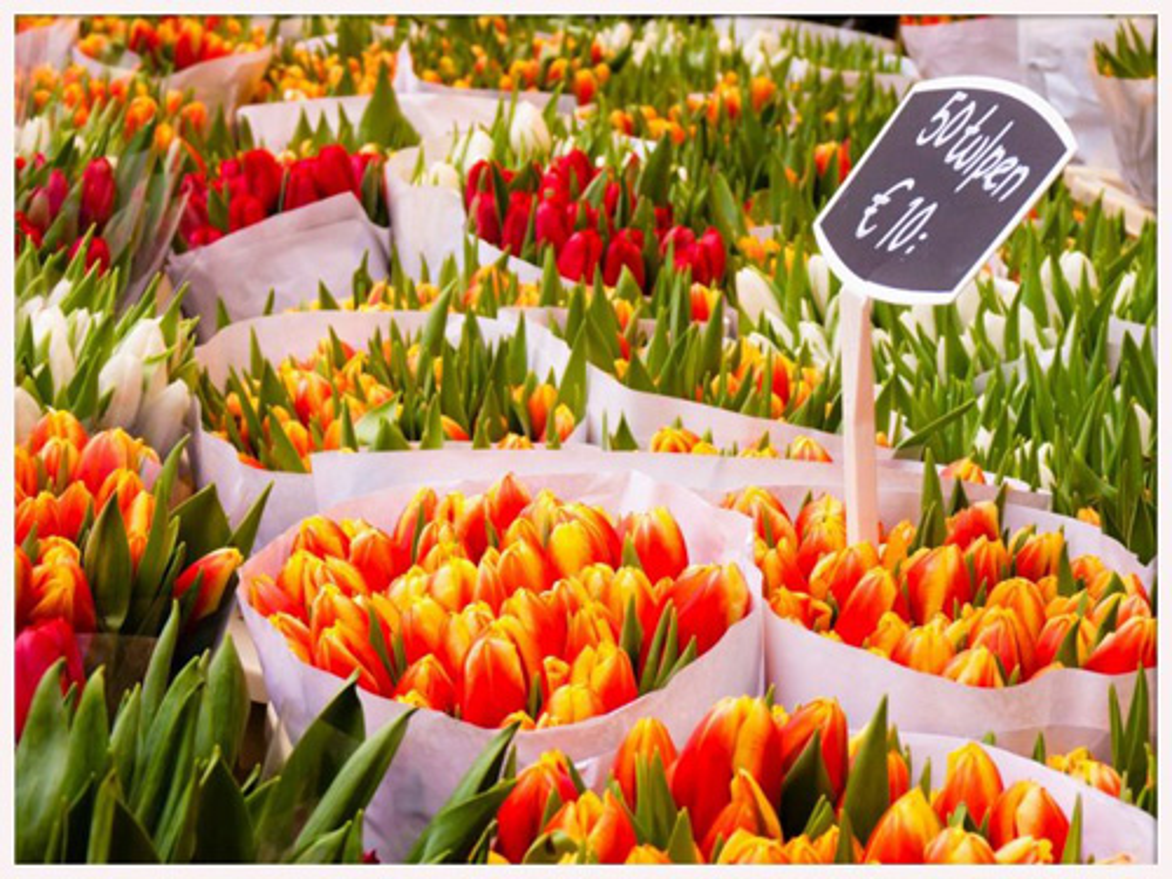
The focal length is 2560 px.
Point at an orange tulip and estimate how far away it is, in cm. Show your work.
Position in the image: (727, 758)
Edges: (687, 809), (765, 704)
Size in the image = sqrt((765 - 687)**2 + (809 - 704)**2) = 131 px
Actual size ~ 6.2 cm
Distance from the camera = focal length * actual size / size in the image = 2560 * 6.2 / 131 = 121.2 cm
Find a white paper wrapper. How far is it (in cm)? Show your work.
Position in the image: (465, 741)
Edges: (291, 732), (755, 587)
Size in the image = sqrt((755 - 291)**2 + (732 - 587)**2) = 486 px
Actual size ~ 24.3 cm
Distance from the camera = focal length * actual size / size in the image = 2560 * 24.3 / 486 = 128.0 cm
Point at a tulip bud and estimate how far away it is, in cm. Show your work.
Position in the image: (903, 830)
Edges: (875, 861), (927, 800)
Size in the image = sqrt((927 - 875)**2 + (861 - 800)**2) = 80 px
Actual size ~ 3.6 cm
Distance from the camera = focal length * actual size / size in the image = 2560 * 3.6 / 80 = 115.2 cm
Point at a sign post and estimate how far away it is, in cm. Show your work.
Position in the image: (927, 228)
Edges: (852, 542), (992, 83)
Size in the image = sqrt((992 - 852)**2 + (542 - 83)**2) = 480 px
Actual size ~ 26.2 cm
Distance from the camera = focal length * actual size / size in the image = 2560 * 26.2 / 480 = 139.7 cm
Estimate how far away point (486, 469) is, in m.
1.558
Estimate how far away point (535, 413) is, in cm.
173.9
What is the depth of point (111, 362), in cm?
166.3
